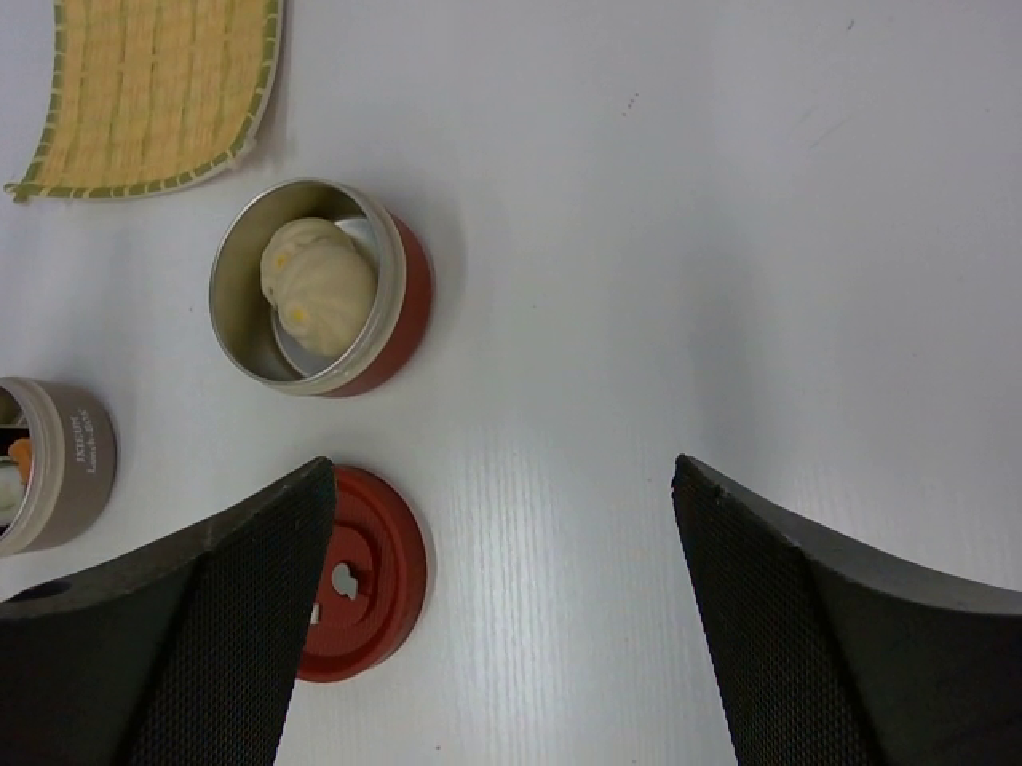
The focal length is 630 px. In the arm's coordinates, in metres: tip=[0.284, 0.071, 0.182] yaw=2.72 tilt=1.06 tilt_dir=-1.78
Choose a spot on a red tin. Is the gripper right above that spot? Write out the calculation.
Red tin: pixel (408, 302)
Going straight down, the gripper lands at: (623, 477)
Error right in the image ~ -0.101 m
Error up in the image ~ 0.090 m
Image right, in the arm's axes = (cos(yaw), sin(yaw)) = (cos(2.72), sin(2.72)) = (-0.912, 0.409)
Image up, in the arm's axes = (-sin(yaw), cos(yaw)) = (-0.409, -0.912)
Move = error right * image right + error up * image up = -0.101 * (-0.912, 0.409) + 0.090 * (-0.409, -0.912) = (0.055, -0.123) m
New position = tip + move = (0.284, 0.071) + (0.055, -0.123) = (0.339, -0.052) m
Distance to move = sqrt(0.055**2 + (-0.123)**2) = 0.135 m
Lined up (within 0.02 m)? 0.135 >= 0.02, so no
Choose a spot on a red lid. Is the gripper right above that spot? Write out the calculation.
Red lid: pixel (376, 575)
Going straight down, the gripper lands at: (623, 477)
Error right in the image ~ -0.130 m
Error up in the image ~ -0.050 m
Image right, in the arm's axes = (cos(yaw), sin(yaw)) = (cos(2.72), sin(2.72)) = (-0.912, 0.409)
Image up, in the arm's axes = (-sin(yaw), cos(yaw)) = (-0.409, -0.912)
Move = error right * image right + error up * image up = -0.130 * (-0.912, 0.409) + (-0.050) * (-0.409, -0.912) = (0.139, -0.008) m
New position = tip + move = (0.284, 0.071) + (0.139, -0.008) = (0.423, 0.063) m
Distance to move = sqrt(0.139**2 + (-0.008)**2) = 0.139 m
Lined up (within 0.02 m)? 0.139 >= 0.02, so no
